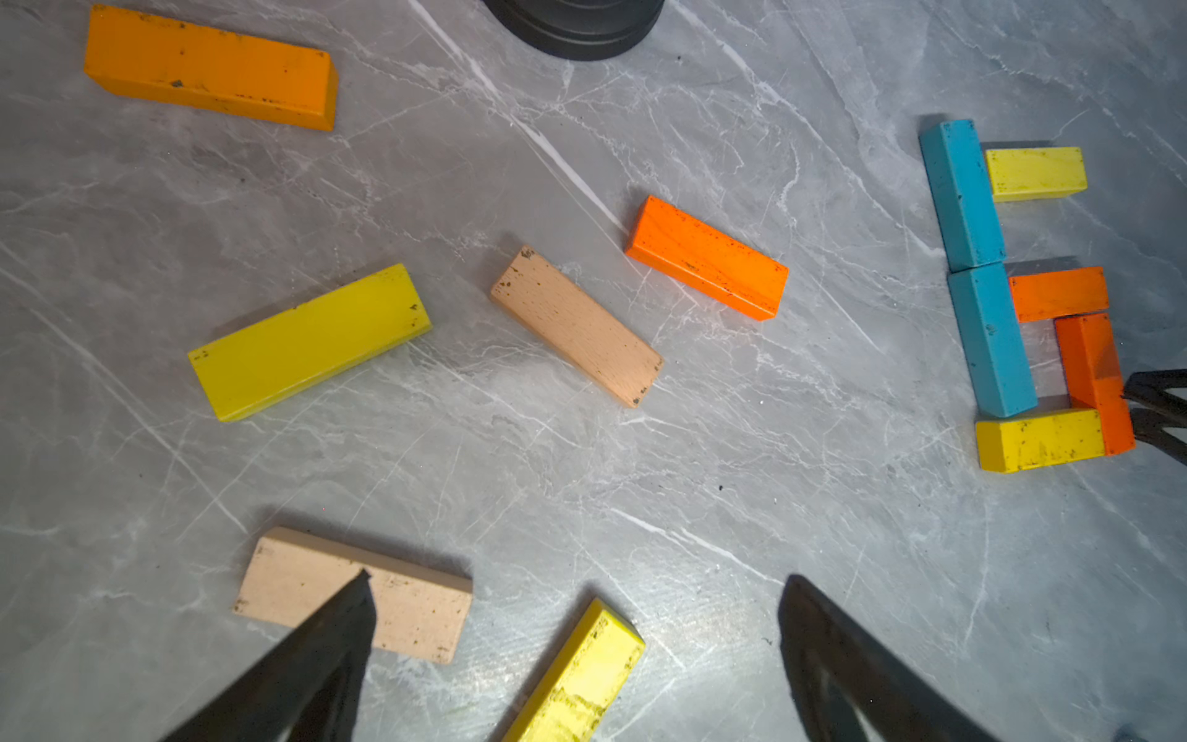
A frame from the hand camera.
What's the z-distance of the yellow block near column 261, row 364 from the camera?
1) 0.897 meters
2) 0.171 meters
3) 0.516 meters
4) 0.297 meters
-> 2
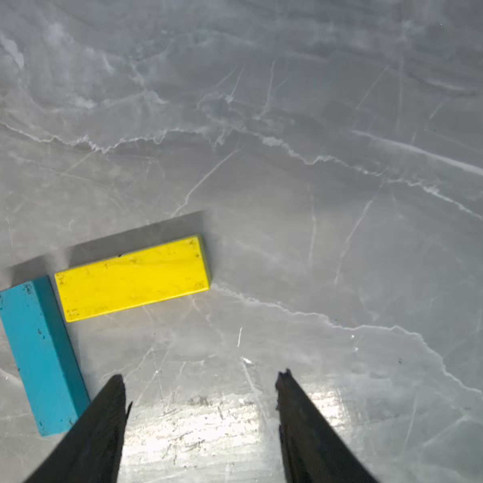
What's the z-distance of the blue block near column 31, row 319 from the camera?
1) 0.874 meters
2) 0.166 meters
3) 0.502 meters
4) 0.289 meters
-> 2
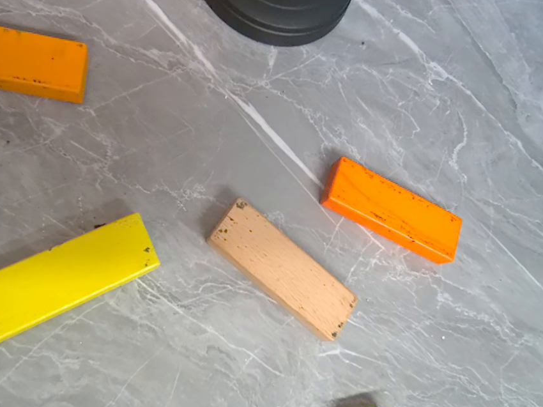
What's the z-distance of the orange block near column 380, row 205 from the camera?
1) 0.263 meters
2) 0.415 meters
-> 1
